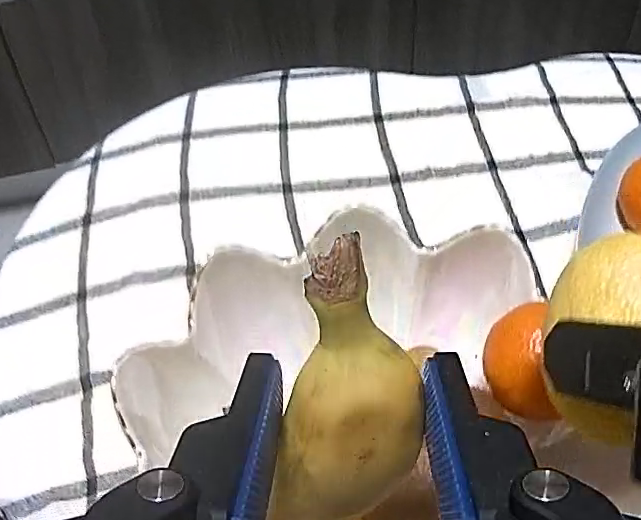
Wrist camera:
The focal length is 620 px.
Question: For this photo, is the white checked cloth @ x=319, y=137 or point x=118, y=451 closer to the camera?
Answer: point x=118, y=451

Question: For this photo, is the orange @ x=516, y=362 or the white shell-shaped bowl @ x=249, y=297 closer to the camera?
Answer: the orange

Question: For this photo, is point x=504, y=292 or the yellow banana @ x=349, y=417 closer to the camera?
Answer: the yellow banana @ x=349, y=417

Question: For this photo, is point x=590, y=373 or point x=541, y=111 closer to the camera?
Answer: point x=590, y=373

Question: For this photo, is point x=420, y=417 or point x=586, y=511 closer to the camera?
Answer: point x=586, y=511

